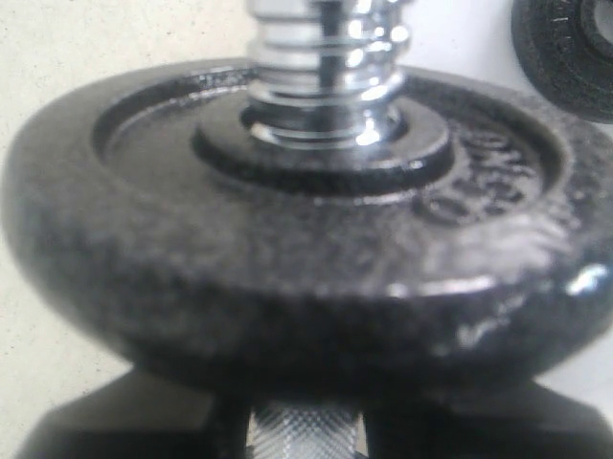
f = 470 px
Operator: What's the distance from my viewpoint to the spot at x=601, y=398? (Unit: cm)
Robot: Roughly 20.4 cm from the viewpoint.
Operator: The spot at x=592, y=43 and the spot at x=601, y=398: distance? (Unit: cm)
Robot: About 15.1 cm, straight-line.
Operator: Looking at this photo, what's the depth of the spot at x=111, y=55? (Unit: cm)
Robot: Estimated at 21.7 cm.
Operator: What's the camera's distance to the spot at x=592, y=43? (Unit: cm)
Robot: Roughly 20.0 cm.
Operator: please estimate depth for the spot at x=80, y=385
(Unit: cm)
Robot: Looks like 20.1 cm.
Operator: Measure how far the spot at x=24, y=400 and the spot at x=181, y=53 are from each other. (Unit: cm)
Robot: Somewhere around 16.5 cm.
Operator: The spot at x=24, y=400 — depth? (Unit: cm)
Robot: The camera is 20.1 cm from the spot at x=24, y=400.
